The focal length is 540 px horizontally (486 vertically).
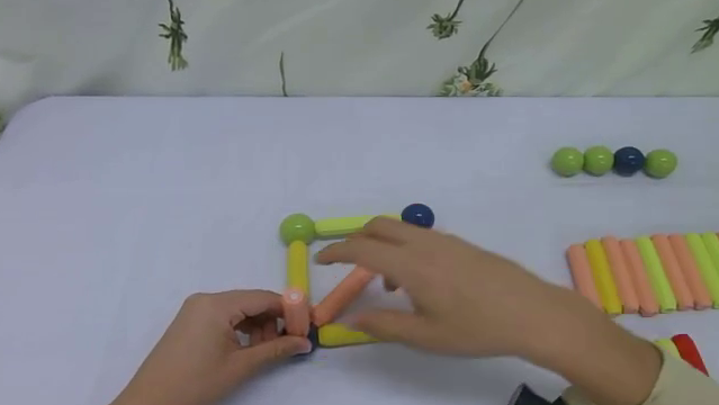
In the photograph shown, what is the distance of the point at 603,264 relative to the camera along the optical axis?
0.518 meters

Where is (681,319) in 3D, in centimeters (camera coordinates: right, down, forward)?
(29.9, 12.1, 48.5)

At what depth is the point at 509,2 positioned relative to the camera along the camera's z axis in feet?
1.813

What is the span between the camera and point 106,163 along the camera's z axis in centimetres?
62.5

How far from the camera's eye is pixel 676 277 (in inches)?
19.95

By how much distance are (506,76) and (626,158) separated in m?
0.187

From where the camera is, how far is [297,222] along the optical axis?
539mm

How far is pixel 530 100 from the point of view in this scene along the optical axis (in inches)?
25.79

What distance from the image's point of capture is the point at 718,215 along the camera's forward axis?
0.571 meters

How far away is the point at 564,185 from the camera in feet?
1.971

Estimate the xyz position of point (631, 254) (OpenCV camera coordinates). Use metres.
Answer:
(0.272, 0.058, 0.524)

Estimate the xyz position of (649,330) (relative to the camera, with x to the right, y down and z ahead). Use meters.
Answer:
(0.266, 0.131, 0.481)

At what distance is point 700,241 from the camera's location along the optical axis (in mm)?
532
